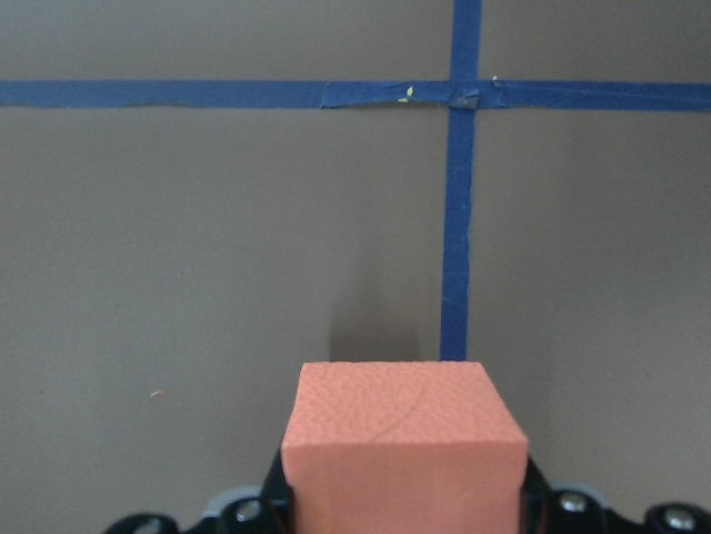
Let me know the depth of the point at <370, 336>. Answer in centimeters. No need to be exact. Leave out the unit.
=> 19
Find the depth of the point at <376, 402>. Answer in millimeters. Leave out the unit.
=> 136
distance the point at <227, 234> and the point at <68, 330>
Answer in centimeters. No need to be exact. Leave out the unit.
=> 7
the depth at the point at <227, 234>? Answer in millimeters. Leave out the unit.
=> 191
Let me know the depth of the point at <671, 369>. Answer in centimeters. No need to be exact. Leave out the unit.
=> 19
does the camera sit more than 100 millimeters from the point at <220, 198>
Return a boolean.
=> true
